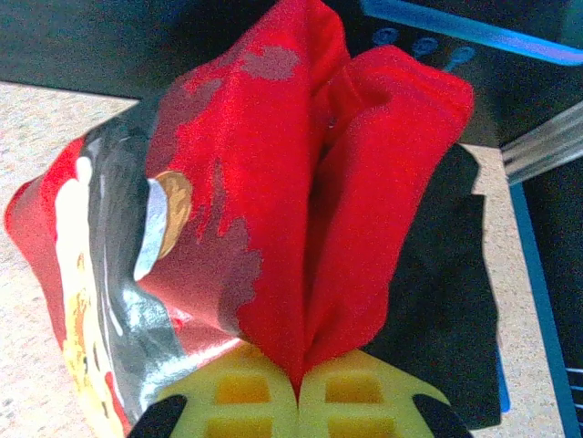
the depth at the red shirt at pixel column 273, row 182 in centimeters?
7.5 centimeters
From the camera, how far is the point at column 225, row 31 in centimeters?
26.5 centimeters
If I'm looking through this camera, how far away is the point at column 547, row 273 in centimeters?
42.5 centimeters
depth from camera for the point at column 470, row 423
I need it in centimeters.
27.1 centimeters
please estimate depth for the point at column 520, row 192
I need it in centimeters.
45.4 centimeters
